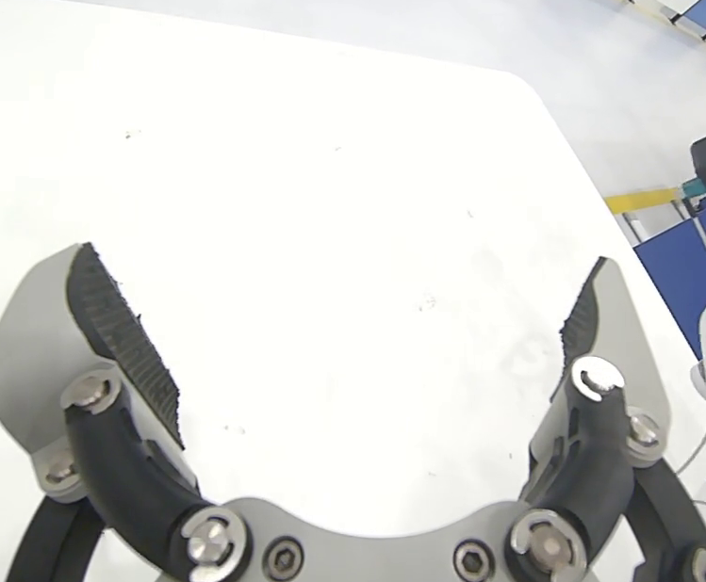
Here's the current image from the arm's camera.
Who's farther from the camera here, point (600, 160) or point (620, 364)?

point (600, 160)

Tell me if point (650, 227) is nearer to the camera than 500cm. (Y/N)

Y

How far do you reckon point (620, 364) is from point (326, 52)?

about 47.4cm

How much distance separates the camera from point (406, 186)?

about 44.3cm

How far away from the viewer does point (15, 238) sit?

about 25.9cm

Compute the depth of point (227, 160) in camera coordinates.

about 35.1cm

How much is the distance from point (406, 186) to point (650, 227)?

about 237.5cm

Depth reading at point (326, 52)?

about 46.9cm

